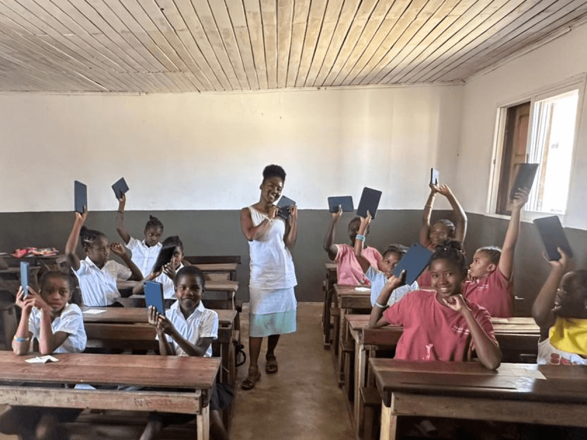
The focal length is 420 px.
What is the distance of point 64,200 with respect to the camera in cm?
599

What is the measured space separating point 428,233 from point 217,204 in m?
3.08

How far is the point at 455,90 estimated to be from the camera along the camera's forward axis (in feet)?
20.0

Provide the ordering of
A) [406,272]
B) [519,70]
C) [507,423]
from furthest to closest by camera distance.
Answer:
1. [519,70]
2. [507,423]
3. [406,272]

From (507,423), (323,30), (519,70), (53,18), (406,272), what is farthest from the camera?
(519,70)

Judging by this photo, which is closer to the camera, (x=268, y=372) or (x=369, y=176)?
(x=268, y=372)

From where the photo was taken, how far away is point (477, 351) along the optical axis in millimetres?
2066

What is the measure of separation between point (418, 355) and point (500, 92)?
12.6ft

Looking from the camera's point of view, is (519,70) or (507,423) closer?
(507,423)

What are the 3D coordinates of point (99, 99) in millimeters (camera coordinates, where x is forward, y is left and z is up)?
(5942, 2792, 1704)

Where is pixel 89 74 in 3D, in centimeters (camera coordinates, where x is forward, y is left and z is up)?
(498, 245, 172)

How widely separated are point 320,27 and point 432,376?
2963 millimetres

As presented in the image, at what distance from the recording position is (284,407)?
3.17 meters

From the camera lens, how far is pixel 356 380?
2.81 metres

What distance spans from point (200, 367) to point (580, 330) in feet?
6.24

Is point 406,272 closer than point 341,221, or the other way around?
point 406,272

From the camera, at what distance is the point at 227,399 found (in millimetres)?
2177

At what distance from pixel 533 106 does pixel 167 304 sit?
3.89 metres

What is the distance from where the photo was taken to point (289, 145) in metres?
6.15

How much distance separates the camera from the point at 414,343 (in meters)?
2.30

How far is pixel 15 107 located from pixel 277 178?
479 cm

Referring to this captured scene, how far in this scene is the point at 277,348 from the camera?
4450 mm

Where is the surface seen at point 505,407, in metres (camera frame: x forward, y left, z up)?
(1.84, -0.88, -0.80)
